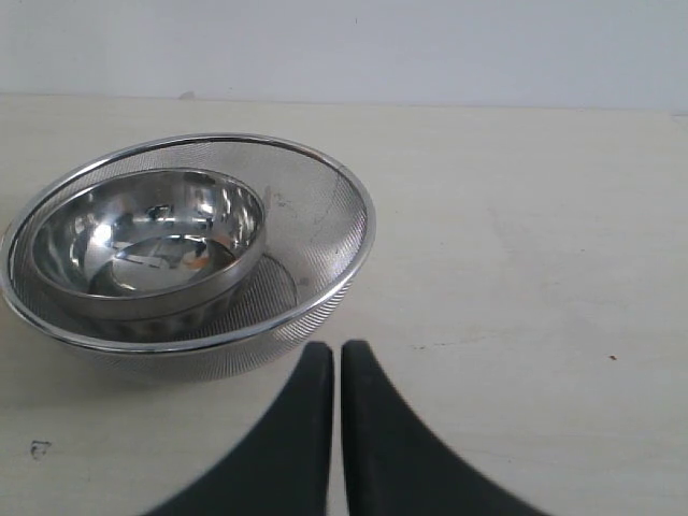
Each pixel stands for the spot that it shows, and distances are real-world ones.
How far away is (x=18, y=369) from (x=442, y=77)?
0.498 metres

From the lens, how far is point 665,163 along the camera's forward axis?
1.712ft

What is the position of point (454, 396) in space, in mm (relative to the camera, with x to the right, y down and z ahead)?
(63, 91, 304)

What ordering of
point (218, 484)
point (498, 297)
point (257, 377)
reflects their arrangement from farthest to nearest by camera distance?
point (498, 297) → point (257, 377) → point (218, 484)

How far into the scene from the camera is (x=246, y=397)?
30.2 cm

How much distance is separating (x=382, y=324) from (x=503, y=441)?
10.2 cm

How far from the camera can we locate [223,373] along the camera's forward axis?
26.4 centimetres

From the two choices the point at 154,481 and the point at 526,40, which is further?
the point at 526,40

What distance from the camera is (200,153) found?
368 mm

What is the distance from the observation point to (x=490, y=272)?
15.30 inches

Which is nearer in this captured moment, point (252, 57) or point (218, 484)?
point (218, 484)

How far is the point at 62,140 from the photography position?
0.542m

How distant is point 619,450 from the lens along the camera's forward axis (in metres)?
0.279

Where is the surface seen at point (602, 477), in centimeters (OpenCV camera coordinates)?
(12.9, 12.0, 26.7)

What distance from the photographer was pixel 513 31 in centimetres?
57.5

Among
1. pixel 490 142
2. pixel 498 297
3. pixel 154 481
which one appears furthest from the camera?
pixel 490 142

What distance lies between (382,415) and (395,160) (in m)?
0.451

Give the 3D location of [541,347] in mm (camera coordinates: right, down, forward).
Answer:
(124, 69, 333)

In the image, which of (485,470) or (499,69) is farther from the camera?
(499,69)

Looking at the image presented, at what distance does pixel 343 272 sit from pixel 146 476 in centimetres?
14.0

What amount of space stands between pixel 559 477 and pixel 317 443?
0.239 metres

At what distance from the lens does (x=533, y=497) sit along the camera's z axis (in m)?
0.259

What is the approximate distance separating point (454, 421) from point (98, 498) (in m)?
0.183
